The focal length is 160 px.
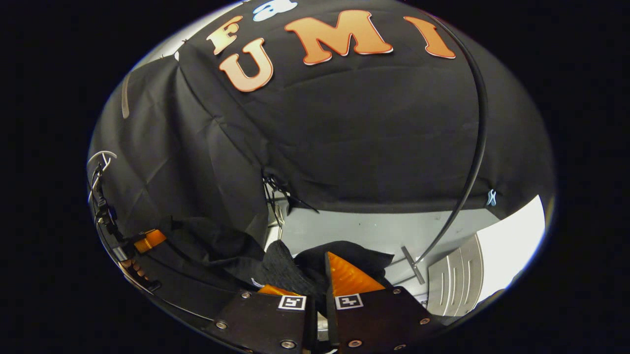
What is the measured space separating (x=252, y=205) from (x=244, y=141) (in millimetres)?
518

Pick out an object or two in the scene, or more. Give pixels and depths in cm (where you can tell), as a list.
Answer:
- small metal bracket (411, 263): 70.3 cm
- grey floor (354, 228): 105.9 cm
- thin black cable (481, 143)

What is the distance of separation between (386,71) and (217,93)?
0.954 metres

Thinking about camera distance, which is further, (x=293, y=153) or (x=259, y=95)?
(x=293, y=153)

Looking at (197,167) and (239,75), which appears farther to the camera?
(197,167)

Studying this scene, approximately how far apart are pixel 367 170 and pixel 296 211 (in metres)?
0.789

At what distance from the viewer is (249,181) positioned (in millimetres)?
1048

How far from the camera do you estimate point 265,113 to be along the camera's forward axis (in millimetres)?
765

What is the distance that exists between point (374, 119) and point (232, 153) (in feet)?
2.953

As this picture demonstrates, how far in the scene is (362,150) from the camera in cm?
79.1

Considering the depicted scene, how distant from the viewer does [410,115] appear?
1.829ft

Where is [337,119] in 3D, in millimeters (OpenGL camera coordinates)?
(104, 332, -694)

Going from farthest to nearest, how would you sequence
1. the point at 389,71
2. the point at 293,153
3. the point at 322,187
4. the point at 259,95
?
the point at 322,187 → the point at 293,153 → the point at 259,95 → the point at 389,71

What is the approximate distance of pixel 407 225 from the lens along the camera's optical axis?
916 millimetres

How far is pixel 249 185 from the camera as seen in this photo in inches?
41.18

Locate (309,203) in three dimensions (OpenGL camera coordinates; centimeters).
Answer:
(-5.3, -22.0, -130.9)

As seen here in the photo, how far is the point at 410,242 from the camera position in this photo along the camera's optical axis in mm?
814

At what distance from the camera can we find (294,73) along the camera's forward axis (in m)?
0.545
